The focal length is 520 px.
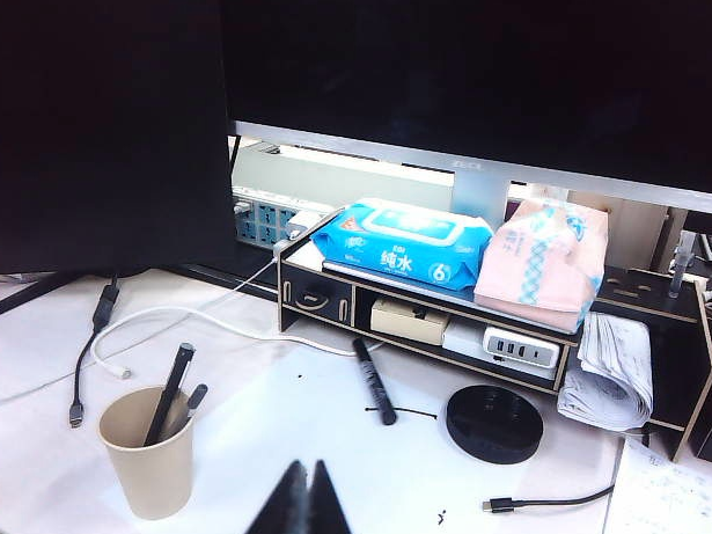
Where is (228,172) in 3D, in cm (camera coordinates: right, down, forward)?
(-17.3, -12.9, 71.6)

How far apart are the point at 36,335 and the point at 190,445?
36.4 centimetres

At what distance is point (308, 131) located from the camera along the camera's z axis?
652 millimetres

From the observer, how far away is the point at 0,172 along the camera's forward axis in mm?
666

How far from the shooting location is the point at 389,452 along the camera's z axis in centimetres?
53.4

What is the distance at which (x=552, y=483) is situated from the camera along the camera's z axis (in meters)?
0.510

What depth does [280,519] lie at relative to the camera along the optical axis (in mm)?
80

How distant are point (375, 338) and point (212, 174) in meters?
0.312

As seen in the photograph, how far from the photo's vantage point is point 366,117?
61.6 centimetres

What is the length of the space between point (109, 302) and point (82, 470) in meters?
0.286

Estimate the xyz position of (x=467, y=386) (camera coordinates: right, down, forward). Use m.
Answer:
(0.134, 0.143, 0.633)

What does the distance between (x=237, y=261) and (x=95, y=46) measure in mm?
377

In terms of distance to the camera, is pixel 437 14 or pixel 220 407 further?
pixel 220 407

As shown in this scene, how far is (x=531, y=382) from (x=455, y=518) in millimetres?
180

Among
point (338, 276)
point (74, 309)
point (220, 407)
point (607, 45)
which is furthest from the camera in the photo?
point (74, 309)

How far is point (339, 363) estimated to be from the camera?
2.166ft

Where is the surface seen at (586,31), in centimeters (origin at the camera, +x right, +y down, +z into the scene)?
(21.8, -22.3, 49.8)

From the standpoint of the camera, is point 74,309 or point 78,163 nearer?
point 78,163

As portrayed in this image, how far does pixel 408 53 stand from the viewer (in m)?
0.570

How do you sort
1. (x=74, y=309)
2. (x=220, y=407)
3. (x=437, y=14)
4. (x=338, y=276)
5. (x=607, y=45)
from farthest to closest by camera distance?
1. (x=74, y=309)
2. (x=338, y=276)
3. (x=220, y=407)
4. (x=437, y=14)
5. (x=607, y=45)

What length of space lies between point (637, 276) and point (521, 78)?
0.993 ft

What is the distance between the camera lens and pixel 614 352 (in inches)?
20.70

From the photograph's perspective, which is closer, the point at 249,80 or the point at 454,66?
the point at 454,66
